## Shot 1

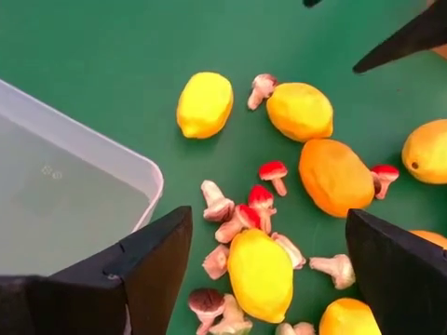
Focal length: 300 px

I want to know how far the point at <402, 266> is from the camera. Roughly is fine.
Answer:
69 millimetres
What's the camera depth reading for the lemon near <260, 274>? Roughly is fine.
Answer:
214 millimetres
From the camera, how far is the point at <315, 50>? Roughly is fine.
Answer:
362 millimetres
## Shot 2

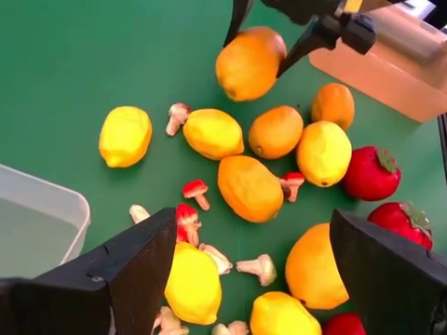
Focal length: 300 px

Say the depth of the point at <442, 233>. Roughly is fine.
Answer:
414 millimetres
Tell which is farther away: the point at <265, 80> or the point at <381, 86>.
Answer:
The point at <381, 86>
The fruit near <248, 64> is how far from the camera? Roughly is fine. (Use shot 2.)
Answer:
314 millimetres
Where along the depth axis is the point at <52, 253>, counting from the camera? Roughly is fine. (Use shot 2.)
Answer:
252 millimetres
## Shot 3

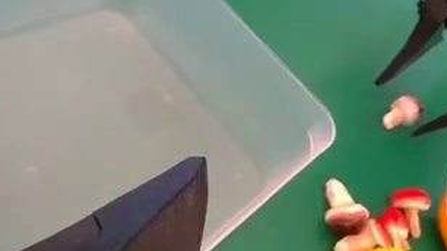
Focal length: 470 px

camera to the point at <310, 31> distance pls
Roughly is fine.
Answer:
422 millimetres
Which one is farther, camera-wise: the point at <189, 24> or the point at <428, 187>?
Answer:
The point at <428, 187>
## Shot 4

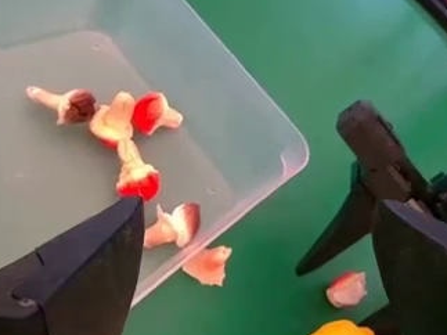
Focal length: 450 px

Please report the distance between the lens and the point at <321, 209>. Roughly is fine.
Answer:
341 millimetres
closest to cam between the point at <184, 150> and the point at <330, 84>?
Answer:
The point at <184, 150>
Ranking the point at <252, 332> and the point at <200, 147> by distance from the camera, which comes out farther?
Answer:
The point at <200, 147>
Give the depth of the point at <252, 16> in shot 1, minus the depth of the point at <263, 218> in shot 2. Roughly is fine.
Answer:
63 millimetres
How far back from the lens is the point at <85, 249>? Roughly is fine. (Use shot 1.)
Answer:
237 millimetres
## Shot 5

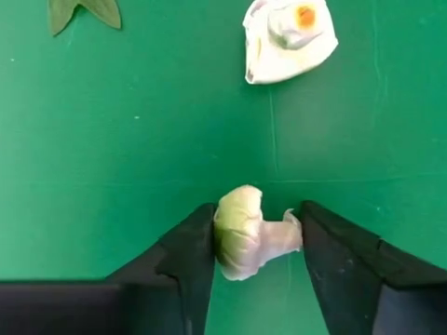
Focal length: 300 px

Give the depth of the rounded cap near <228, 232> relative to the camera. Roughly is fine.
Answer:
95 millimetres
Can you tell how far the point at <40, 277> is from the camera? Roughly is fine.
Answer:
120 millimetres
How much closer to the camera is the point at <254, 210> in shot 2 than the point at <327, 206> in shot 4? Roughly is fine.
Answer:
52 millimetres
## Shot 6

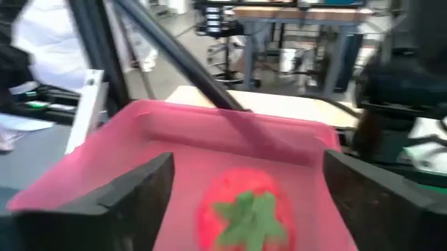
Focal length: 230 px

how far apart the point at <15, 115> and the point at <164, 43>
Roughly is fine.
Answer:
343 millimetres
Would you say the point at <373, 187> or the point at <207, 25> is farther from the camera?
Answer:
The point at <207, 25>
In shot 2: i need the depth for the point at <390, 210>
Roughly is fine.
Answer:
336 millimetres
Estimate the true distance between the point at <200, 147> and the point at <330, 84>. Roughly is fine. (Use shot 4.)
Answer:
188 millimetres
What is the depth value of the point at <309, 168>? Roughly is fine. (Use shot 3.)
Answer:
329 millimetres
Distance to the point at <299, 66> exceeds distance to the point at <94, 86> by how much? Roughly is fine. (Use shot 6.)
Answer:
1957 millimetres
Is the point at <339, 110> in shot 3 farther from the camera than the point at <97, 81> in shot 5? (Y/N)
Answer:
Y
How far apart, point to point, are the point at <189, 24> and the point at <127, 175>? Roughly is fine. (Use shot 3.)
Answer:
103 millimetres
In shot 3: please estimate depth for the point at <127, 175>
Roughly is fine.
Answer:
270 millimetres
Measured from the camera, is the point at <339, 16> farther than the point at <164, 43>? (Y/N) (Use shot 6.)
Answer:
Y
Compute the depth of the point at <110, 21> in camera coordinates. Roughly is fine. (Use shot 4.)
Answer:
311 millimetres
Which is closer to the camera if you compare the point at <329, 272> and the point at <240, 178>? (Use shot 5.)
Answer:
The point at <329, 272>
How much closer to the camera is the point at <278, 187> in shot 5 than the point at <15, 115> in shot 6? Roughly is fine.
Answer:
287 millimetres
